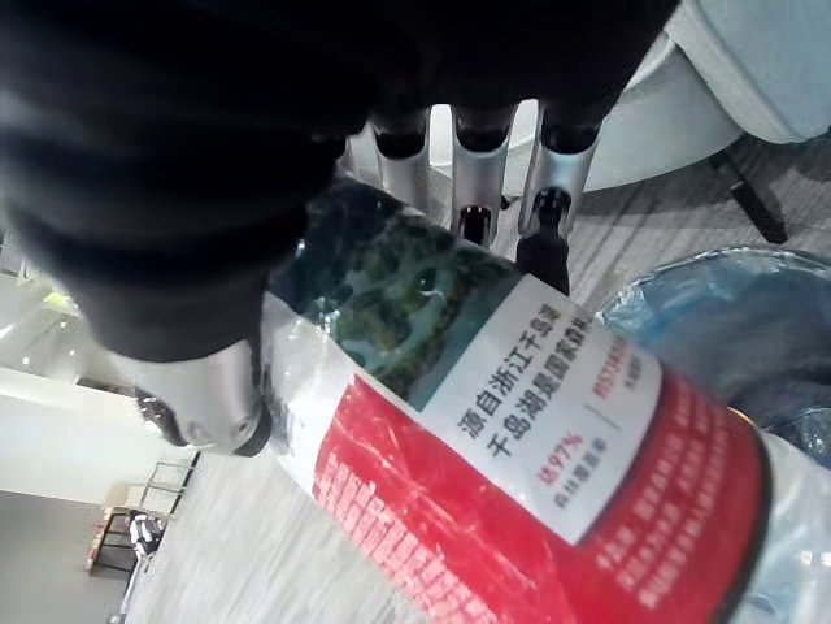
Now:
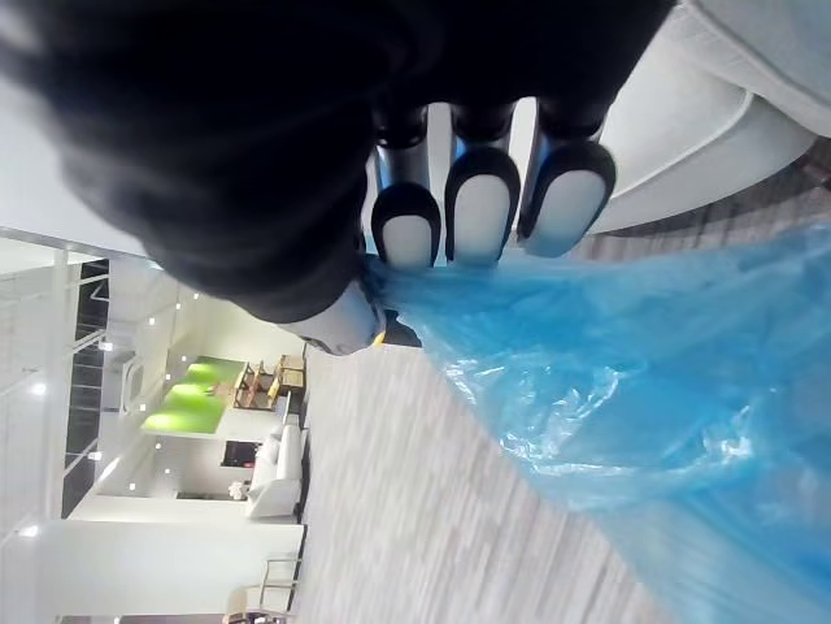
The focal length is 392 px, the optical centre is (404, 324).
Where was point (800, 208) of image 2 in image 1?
[710, 219]
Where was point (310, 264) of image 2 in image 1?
on the gripper
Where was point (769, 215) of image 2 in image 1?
[681, 219]
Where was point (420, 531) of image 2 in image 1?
hidden
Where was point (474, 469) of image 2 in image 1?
hidden
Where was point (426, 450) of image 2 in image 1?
hidden
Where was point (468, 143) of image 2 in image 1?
on the gripper
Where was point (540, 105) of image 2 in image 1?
on the gripper
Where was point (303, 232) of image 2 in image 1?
on the gripper
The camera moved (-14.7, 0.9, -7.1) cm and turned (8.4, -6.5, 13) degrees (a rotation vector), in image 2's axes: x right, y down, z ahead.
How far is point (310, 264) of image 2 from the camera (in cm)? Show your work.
Same point in image 1: it moves with the camera, so can't triangulate
Estimated depth ~ 7.6 cm
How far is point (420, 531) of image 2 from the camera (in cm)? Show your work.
Same point in image 1: hidden, so can't triangulate
Estimated depth ~ 156.2 cm
